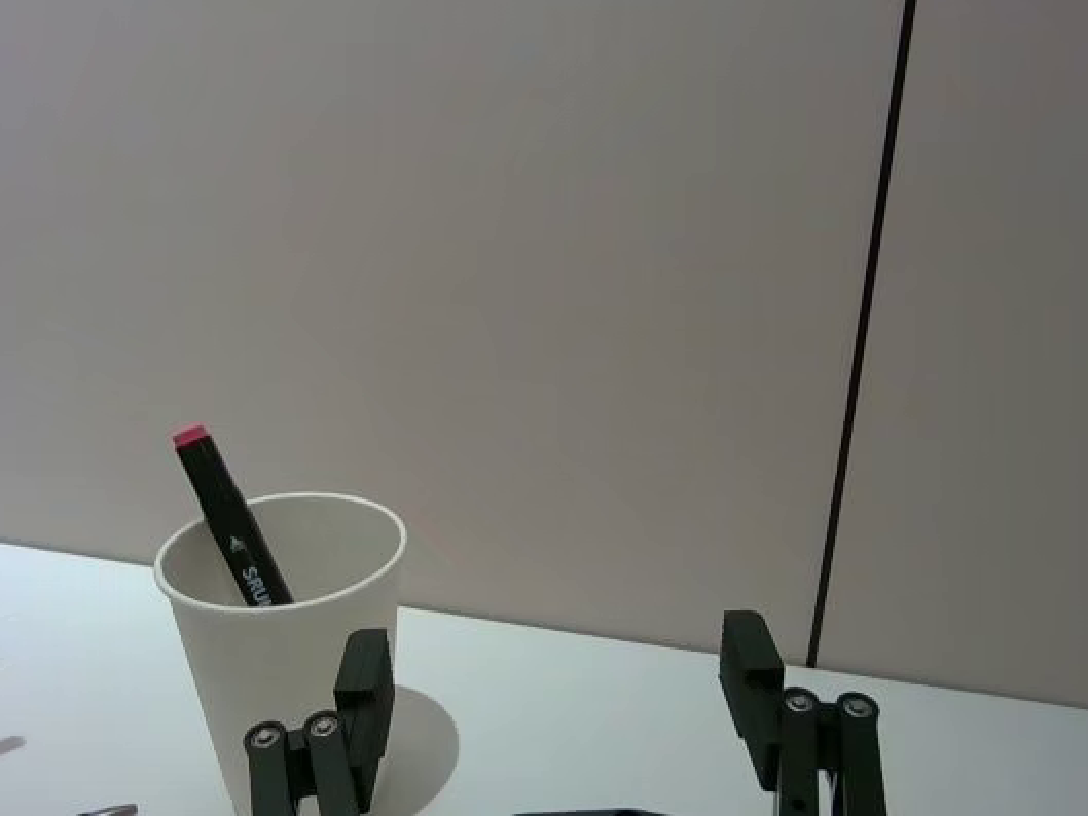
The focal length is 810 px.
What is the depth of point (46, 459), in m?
0.50
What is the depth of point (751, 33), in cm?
32.5
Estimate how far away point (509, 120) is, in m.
0.36
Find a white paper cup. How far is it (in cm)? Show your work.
Position in the image: (262, 662)
Opposite edges: (195, 682), (395, 614)
Size in pixels = sqrt((395 - 195)^2 + (682 - 614)^2) = 211 px
Real size ≈ 7.4 cm
Distance = focal length * real size / size in pixels = 810 * 7.4 / 211 = 28.4 cm
